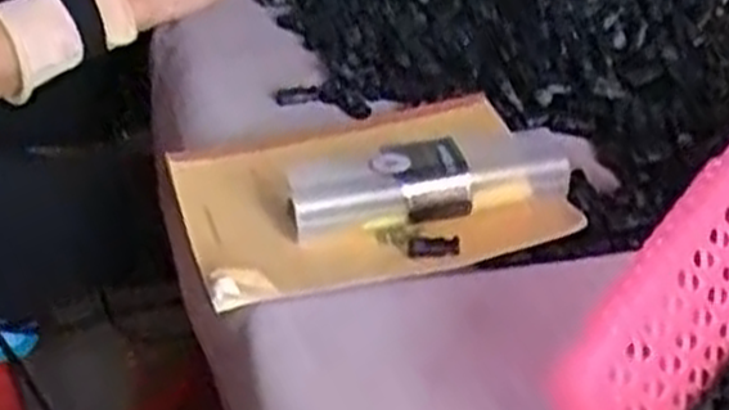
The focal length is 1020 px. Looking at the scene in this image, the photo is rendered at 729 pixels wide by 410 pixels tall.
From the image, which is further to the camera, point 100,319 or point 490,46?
point 100,319

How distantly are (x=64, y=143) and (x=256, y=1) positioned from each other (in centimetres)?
18.8

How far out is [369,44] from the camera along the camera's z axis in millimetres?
709

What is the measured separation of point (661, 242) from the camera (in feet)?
1.43

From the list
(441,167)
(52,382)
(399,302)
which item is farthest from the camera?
(52,382)

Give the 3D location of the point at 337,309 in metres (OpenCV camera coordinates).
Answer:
(-0.013, 0.052, 0.508)

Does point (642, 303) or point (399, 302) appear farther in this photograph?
point (399, 302)

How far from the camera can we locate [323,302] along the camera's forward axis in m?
0.51

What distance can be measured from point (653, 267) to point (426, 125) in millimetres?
235

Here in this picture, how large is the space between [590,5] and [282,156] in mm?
256

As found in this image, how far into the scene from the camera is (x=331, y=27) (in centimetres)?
74.0

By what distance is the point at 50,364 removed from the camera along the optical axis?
2.596ft

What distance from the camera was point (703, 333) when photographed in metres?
0.44

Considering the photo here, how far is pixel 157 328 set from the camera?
0.84 m

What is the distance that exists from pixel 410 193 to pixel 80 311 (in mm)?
354

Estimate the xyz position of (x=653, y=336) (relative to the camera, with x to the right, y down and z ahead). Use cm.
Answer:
(11.7, 5.3, 41.7)

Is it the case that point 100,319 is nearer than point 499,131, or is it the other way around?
point 499,131

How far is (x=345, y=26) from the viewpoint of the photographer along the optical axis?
2.397 ft

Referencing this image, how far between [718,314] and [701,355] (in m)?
0.02

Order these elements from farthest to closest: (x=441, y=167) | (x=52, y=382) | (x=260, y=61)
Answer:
(x=52, y=382) > (x=260, y=61) > (x=441, y=167)

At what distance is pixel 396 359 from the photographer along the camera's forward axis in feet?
1.58

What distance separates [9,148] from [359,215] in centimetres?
31.2

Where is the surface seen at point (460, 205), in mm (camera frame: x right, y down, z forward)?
(52, 0, 558)
